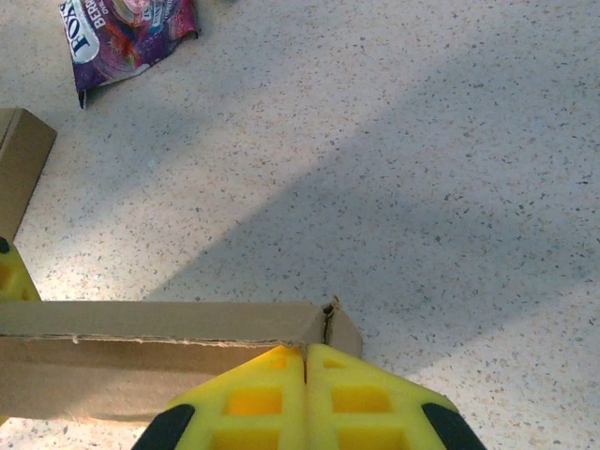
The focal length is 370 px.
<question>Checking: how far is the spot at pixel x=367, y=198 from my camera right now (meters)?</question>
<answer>The depth is 0.274 m.</answer>
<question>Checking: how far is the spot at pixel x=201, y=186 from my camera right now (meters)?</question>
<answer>The depth is 0.313 m.</answer>
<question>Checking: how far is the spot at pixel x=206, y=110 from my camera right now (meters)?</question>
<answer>The depth is 0.339 m.</answer>
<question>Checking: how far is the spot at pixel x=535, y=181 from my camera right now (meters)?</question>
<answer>The depth is 0.249 m.</answer>
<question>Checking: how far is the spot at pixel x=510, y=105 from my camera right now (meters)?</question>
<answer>The depth is 0.271 m.</answer>
